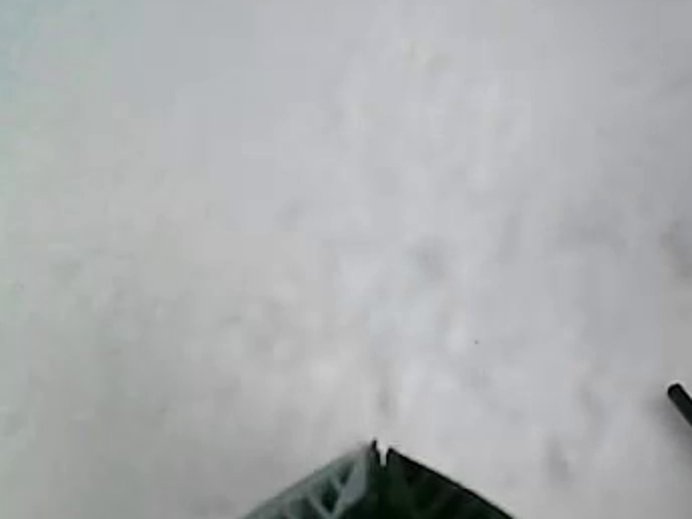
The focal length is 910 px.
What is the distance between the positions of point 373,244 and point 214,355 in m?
0.04

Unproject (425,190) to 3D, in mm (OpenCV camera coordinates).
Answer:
(17, -15, 193)

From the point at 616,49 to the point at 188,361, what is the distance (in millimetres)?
112

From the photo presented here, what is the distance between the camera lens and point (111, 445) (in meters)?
0.18

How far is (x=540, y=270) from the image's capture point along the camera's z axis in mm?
178

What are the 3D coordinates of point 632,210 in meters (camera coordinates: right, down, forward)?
(0.057, -0.010, 0.178)

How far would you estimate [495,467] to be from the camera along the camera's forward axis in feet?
0.54

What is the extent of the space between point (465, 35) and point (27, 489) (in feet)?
0.44

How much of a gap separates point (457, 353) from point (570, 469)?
31 mm

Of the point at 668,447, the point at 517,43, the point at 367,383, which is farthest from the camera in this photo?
the point at 517,43

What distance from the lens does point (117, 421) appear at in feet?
0.61

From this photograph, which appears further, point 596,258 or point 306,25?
point 306,25

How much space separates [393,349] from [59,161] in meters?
0.10

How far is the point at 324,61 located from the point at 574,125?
6.1 centimetres

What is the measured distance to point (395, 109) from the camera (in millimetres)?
204

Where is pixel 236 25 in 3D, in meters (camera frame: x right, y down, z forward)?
(-0.026, -0.057, 0.226)

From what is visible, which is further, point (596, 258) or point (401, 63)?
point (401, 63)

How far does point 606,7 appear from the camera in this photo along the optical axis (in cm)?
19.9

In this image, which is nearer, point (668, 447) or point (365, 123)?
point (668, 447)

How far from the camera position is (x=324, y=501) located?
116 mm

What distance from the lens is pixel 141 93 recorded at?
0.738 ft

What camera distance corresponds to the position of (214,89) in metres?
0.22

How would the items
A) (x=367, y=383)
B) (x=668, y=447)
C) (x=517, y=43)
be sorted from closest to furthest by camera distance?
(x=668, y=447)
(x=367, y=383)
(x=517, y=43)
